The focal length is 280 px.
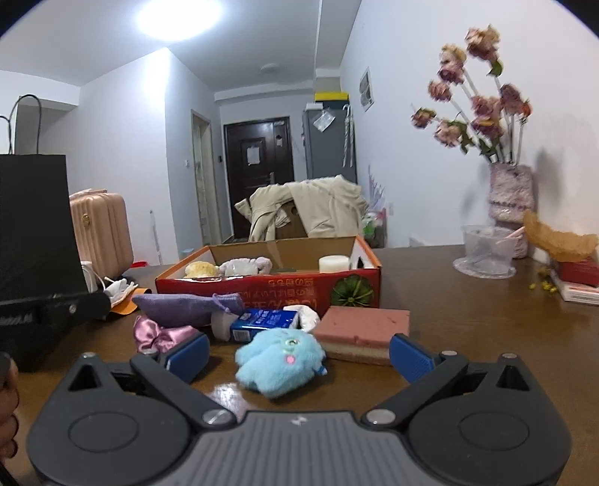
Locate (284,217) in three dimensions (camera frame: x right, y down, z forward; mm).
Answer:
(-78, -237, 1241)

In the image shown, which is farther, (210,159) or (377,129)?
(210,159)

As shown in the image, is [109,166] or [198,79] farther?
[198,79]

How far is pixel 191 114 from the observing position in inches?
121.62

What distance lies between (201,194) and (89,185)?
65.95 inches

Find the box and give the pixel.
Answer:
[262, 288]

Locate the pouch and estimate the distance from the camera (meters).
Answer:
(184, 307), 0.316 meters

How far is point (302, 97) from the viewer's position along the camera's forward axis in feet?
13.778

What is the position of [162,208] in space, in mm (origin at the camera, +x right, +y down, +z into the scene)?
(-1484, -667, 2667)

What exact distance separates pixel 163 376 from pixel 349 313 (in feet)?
0.901

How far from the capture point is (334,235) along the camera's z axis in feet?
3.957

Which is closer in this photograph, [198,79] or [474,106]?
[474,106]

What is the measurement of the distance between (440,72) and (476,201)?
0.535m

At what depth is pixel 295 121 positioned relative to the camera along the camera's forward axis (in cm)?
438.1

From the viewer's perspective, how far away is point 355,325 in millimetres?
300

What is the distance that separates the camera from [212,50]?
2467 mm

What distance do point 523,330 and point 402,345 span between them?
1.015 feet

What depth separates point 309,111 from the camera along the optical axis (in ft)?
9.200

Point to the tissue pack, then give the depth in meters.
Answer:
(262, 323), 0.334 meters

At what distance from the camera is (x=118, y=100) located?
2241mm
